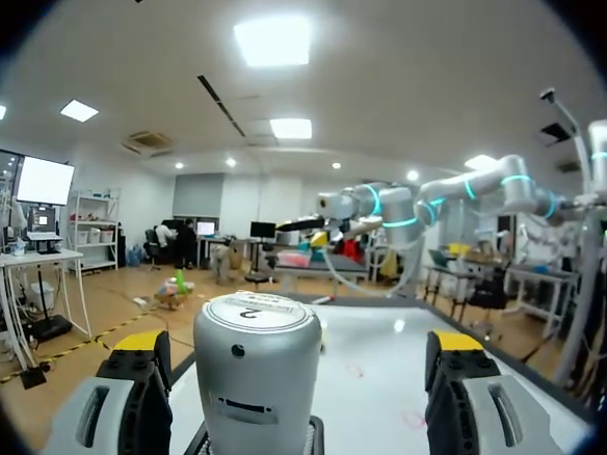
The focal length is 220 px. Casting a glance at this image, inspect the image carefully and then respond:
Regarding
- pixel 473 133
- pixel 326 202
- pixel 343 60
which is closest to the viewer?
pixel 326 202

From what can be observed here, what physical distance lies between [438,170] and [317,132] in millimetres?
2837

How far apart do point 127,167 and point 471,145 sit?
680.1 cm

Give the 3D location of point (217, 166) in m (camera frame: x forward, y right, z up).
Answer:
(4.697, -1.971, 1.426)

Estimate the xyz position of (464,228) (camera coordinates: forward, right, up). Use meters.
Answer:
(4.045, 3.646, 0.041)

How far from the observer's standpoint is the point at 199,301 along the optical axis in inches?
100.50

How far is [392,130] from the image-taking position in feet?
9.62

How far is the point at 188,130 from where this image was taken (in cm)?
305.1

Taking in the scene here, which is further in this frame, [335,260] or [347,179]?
[347,179]

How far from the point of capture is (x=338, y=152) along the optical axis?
12.821 ft

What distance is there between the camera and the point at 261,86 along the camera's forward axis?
213.7 cm

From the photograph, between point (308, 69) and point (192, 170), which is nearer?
point (308, 69)

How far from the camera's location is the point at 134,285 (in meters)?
2.65

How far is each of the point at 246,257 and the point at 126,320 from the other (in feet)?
10.87

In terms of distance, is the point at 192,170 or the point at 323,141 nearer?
the point at 323,141

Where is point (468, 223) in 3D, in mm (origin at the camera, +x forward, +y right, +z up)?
(4062, 3807, 140)

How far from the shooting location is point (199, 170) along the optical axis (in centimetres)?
481.7

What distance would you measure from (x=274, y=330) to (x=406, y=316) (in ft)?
2.19

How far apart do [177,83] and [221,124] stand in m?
1.19

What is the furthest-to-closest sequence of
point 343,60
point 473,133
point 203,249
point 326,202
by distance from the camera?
point 203,249 → point 473,133 → point 343,60 → point 326,202

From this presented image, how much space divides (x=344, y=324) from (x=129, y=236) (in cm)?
524.8

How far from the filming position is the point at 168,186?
4935 mm

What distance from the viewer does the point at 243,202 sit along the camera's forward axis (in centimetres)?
497.7
